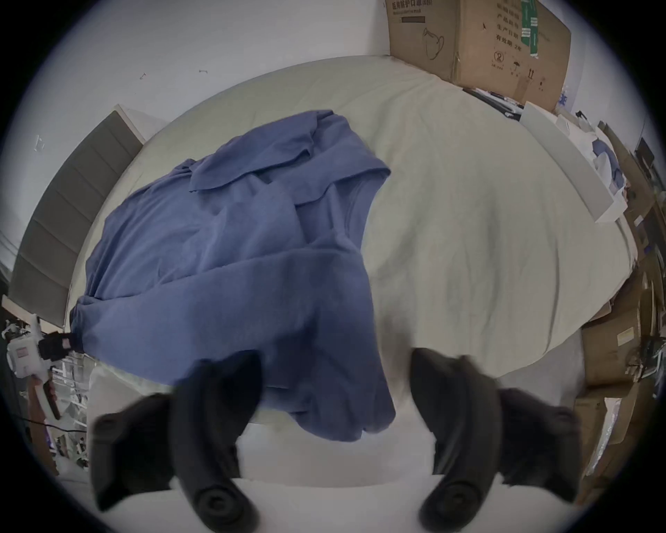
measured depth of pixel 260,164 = 259 millimeters
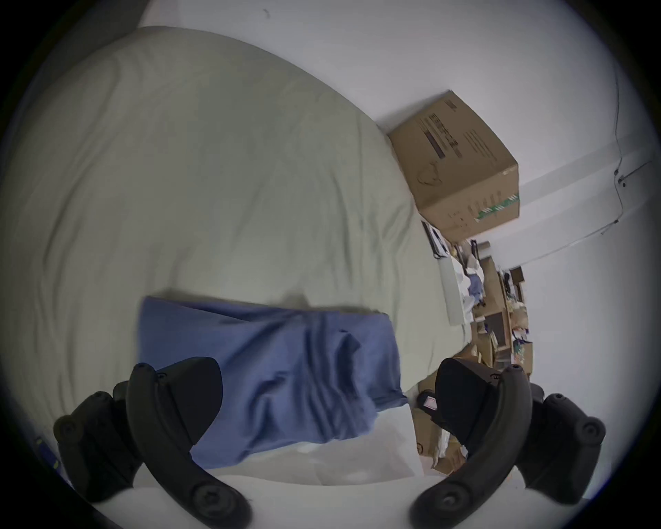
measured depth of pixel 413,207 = 726 millimeters
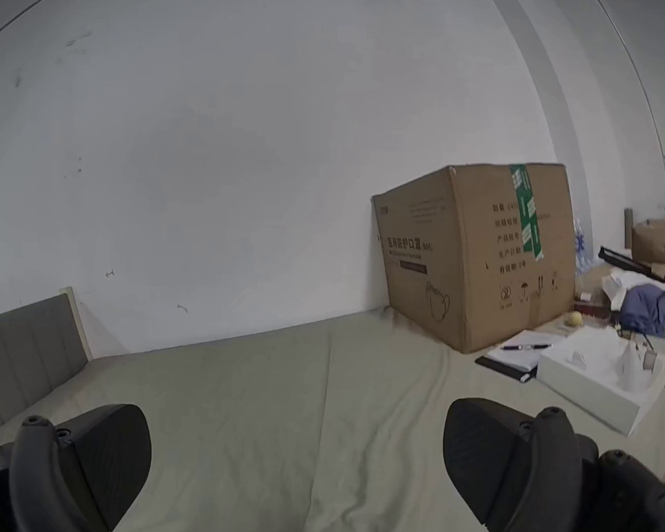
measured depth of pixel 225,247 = 1142 millimeters
